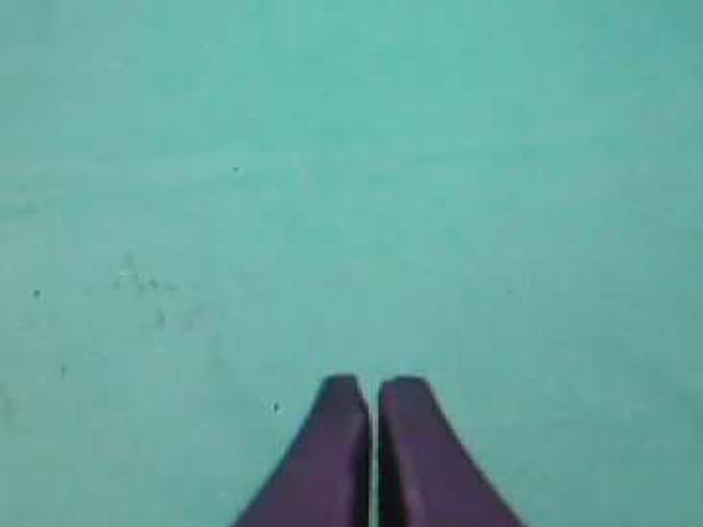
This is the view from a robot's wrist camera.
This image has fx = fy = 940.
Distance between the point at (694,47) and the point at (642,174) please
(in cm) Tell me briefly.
Somewhere around 9cm.
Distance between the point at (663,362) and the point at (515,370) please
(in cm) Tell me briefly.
Somewhere around 4cm.
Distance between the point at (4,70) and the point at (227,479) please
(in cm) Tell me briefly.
Somewhere around 28cm.
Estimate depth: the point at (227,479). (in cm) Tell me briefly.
It's about 27cm away.
